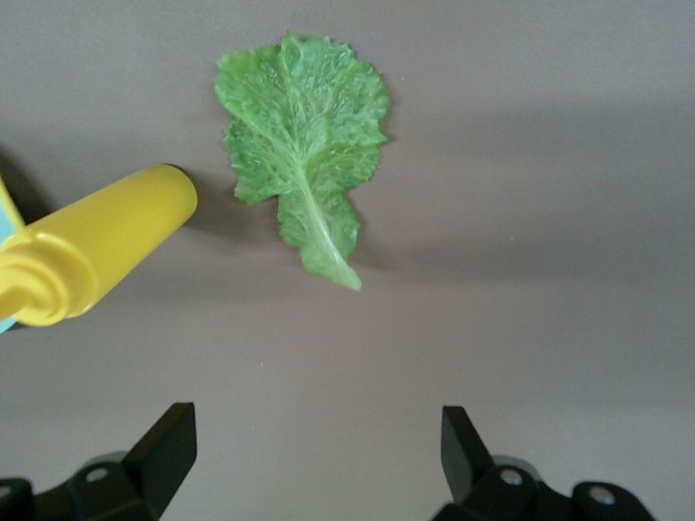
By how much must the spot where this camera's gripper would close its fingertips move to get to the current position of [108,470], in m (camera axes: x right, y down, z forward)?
(-0.052, -0.005, -0.055)

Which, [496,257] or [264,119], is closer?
[264,119]

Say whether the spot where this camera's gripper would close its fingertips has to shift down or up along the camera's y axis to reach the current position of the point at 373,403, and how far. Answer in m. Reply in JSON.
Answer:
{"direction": "down", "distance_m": 0.076}

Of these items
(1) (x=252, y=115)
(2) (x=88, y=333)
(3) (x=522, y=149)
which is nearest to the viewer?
(1) (x=252, y=115)

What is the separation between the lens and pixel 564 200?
12.21 inches

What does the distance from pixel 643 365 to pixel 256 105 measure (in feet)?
1.27

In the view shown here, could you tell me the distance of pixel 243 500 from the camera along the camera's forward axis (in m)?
0.47

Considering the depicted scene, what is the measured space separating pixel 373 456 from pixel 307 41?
385mm

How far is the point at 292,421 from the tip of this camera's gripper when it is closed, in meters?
0.28

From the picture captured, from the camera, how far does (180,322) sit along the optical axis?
0.37 m

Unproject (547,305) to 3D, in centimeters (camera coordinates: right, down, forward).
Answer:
(16.5, 3.6, 34.9)

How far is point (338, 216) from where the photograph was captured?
0.31m

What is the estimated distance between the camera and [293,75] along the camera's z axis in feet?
0.88

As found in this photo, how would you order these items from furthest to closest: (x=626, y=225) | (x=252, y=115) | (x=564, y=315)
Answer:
1. (x=564, y=315)
2. (x=626, y=225)
3. (x=252, y=115)

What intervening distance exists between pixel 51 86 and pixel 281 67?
165mm

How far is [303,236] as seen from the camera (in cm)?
30.4

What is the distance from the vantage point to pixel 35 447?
17.81 inches

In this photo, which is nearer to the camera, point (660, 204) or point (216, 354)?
point (660, 204)

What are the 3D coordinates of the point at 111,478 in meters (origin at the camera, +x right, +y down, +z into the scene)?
(-0.060, 0.054, 0.105)

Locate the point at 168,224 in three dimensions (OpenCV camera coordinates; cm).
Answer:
(-12.0, -2.5, 27.7)

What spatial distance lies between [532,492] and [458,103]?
0.816 ft

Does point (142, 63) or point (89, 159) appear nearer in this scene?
point (142, 63)

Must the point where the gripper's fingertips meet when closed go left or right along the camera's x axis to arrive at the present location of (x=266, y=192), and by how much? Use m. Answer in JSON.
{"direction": "left", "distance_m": 0.048}

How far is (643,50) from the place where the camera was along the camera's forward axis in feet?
0.87

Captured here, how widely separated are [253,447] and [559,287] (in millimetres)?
336

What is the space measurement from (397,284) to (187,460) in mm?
230

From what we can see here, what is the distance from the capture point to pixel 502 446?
1.383 ft
